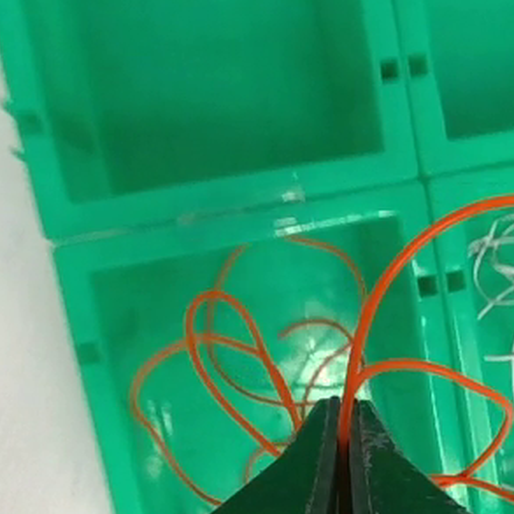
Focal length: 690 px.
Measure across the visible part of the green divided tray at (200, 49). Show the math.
Real size ≈ 11.8 cm
Edge pixels: (5, 72), (389, 8)
Size in pixels = sqrt((389 - 5)^2 + (72 - 8)^2) = 389 px
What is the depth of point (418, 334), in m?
0.235
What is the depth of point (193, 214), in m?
0.214
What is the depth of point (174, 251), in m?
0.215
